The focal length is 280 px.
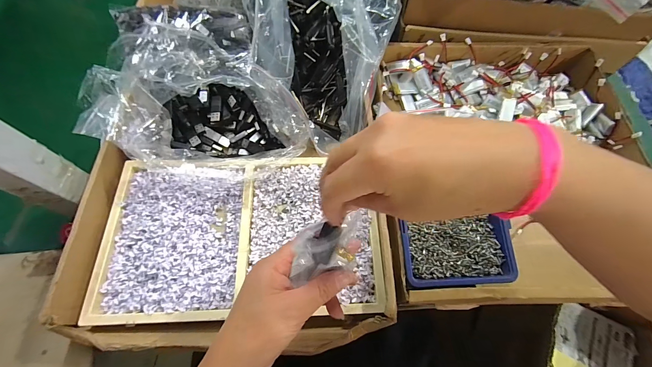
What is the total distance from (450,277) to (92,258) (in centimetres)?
40.6

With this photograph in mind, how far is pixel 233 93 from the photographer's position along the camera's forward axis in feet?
1.35

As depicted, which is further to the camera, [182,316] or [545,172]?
[182,316]

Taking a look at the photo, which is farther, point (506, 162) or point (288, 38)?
point (288, 38)

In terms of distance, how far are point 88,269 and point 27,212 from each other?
0.15 m

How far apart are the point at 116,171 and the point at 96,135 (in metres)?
0.05

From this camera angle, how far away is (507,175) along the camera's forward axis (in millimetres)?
134

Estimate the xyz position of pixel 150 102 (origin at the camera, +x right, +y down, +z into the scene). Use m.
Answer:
(-0.216, -0.100, 0.347)

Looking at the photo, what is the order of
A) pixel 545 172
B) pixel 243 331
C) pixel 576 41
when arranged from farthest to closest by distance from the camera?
pixel 576 41
pixel 243 331
pixel 545 172

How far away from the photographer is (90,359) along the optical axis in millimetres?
306

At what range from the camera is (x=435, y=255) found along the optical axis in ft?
1.06

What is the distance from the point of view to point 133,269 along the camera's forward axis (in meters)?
0.32

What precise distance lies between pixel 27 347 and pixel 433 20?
691 millimetres

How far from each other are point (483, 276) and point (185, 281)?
1.088 feet

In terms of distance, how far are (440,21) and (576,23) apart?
0.641 feet

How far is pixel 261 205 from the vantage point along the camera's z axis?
366mm

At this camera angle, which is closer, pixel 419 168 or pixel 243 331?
pixel 419 168

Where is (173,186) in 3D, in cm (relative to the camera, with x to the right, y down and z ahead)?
(-19.2, 0.4, 35.5)

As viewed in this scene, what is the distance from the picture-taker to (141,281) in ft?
1.03

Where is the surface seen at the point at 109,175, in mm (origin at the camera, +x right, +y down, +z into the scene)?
(-268, -10, 349)

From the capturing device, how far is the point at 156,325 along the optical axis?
0.31 metres

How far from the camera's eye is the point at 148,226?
328 mm

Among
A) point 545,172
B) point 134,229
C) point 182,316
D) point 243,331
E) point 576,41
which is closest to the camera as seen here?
point 545,172
